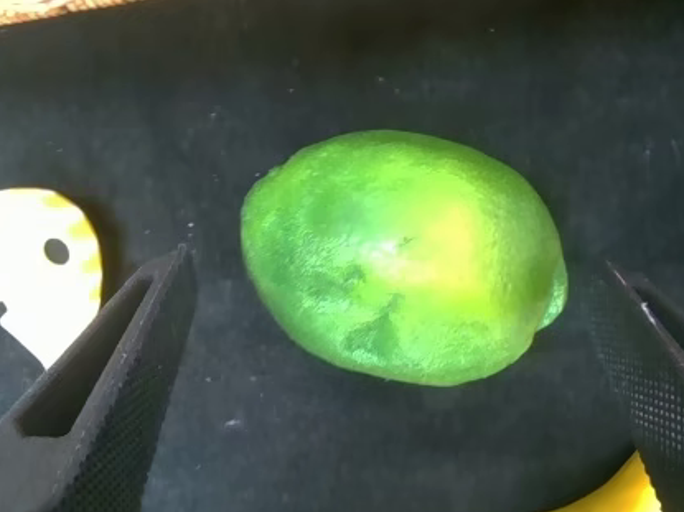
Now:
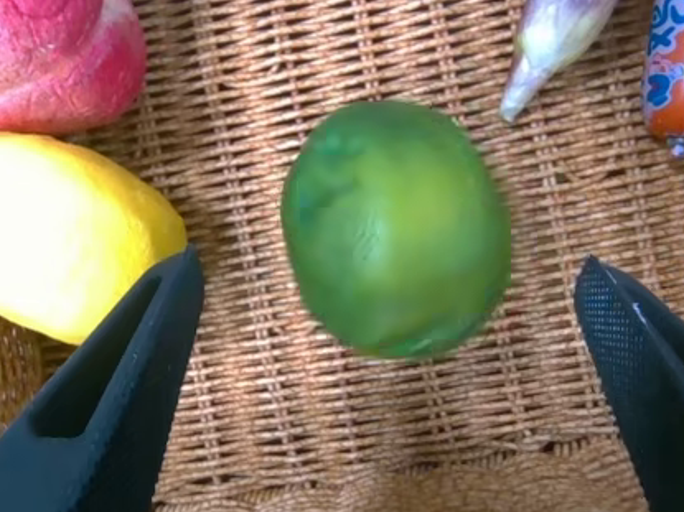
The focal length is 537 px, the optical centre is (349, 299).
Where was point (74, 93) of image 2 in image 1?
out of view
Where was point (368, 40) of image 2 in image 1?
out of view
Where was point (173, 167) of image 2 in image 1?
out of view
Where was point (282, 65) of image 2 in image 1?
out of view
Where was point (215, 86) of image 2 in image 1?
out of view
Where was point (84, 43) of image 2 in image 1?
out of view
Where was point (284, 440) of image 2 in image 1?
out of view
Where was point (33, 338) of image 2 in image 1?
out of view
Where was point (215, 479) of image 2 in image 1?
out of view
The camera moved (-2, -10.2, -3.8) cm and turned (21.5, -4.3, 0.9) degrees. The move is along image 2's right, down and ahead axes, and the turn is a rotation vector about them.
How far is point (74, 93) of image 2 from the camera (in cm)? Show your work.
Same point in image 1: out of view, so can't triangulate
Depth ≈ 16.1 cm
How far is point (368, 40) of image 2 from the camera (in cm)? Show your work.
Same point in image 1: out of view, so can't triangulate
Depth ≈ 19.8 cm
